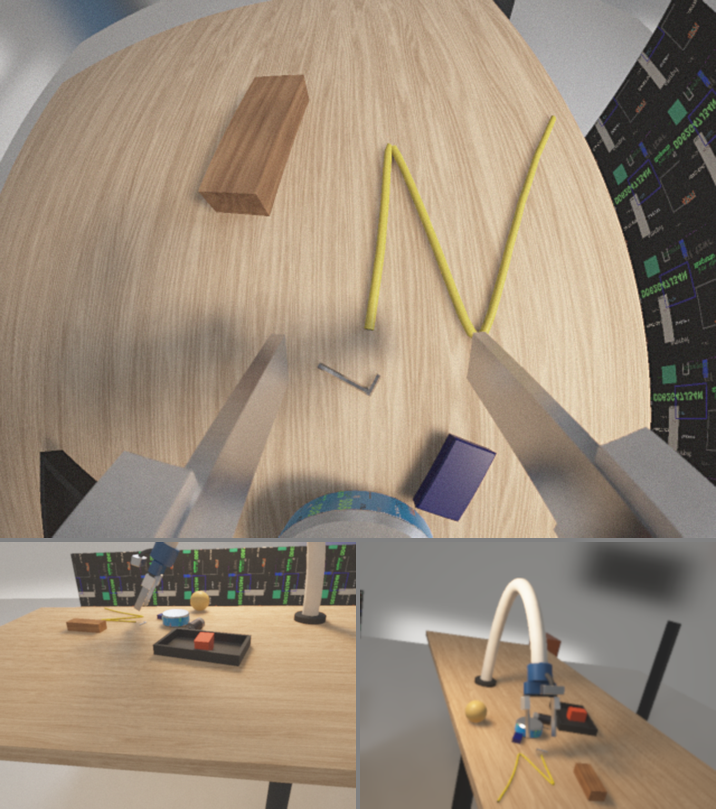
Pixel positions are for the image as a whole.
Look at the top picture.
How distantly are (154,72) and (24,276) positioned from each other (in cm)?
28.7

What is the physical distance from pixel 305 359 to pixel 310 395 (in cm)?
1.9

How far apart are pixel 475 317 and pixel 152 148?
0.978ft

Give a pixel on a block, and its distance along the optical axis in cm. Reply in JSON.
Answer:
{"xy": [453, 478], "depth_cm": 12.7}

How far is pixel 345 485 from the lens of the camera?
0.141 metres

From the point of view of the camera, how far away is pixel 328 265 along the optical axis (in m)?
0.183

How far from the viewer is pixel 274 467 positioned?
145 mm

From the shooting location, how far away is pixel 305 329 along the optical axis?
0.171 metres

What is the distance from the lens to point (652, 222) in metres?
0.405

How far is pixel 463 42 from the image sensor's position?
25.9 centimetres

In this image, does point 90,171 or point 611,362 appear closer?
point 611,362

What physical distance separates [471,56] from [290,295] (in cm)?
28.4

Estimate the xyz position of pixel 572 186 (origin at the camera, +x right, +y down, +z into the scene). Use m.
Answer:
(0.165, -0.063, 0.195)

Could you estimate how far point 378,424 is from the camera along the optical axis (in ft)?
0.499

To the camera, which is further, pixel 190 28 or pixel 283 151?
pixel 190 28

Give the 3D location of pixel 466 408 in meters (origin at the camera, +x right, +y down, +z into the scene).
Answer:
(0.059, 0.076, 0.152)

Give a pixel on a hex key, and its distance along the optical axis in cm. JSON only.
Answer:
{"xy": [352, 381], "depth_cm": 15.7}

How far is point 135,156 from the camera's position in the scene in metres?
0.227
